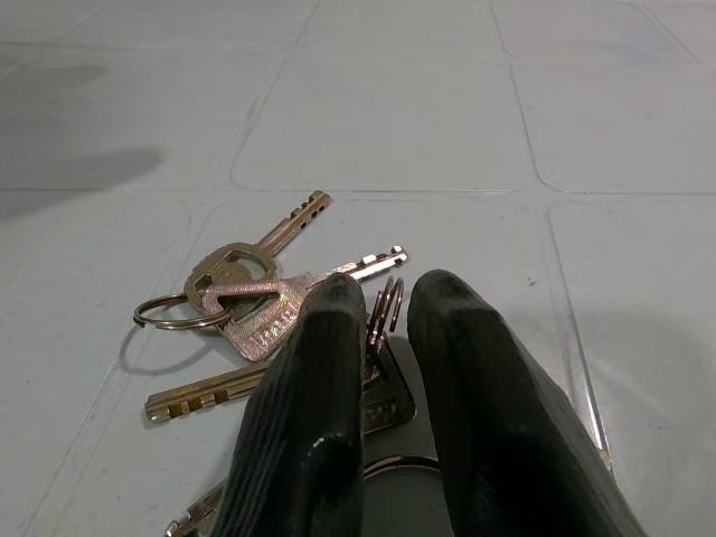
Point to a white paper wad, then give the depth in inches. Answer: No white paper wad in view, so I can't say.
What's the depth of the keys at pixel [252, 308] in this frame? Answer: about 4.5 inches
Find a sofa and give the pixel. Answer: I can't see the sofa here.
